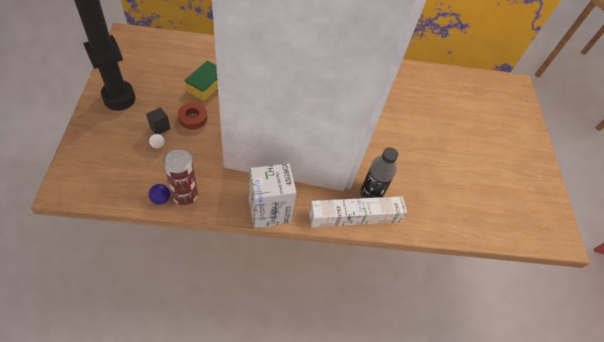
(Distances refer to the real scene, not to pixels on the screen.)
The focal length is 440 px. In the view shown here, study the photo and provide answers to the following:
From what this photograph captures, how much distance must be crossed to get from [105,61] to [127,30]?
310 mm

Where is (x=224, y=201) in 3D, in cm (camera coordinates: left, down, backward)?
(16.5, 6.6, -93.2)

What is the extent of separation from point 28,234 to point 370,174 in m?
1.227

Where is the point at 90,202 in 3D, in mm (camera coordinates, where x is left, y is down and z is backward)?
(432, 65, -897)

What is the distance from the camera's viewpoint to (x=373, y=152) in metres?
1.047

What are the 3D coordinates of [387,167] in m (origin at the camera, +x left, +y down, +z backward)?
(-0.169, -0.006, -0.867)

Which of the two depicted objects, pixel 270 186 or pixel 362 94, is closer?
pixel 362 94

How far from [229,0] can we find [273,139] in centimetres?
30.8

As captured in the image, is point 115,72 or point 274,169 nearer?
point 274,169

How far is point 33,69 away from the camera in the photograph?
1875mm

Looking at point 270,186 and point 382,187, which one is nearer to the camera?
point 270,186

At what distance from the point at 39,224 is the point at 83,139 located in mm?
720

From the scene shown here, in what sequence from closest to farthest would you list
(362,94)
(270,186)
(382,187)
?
(362,94) → (270,186) → (382,187)

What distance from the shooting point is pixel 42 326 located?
52.59 inches

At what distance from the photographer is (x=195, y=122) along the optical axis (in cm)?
101.3

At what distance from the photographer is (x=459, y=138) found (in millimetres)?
1101

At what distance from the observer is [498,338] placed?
1.471m

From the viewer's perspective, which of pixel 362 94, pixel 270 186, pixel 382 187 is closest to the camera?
pixel 362 94

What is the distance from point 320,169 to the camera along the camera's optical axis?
36.32 inches

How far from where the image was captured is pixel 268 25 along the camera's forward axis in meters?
0.639

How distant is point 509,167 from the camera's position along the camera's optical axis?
106.8cm

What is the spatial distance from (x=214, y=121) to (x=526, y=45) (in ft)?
3.104

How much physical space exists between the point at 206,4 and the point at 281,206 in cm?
70.8
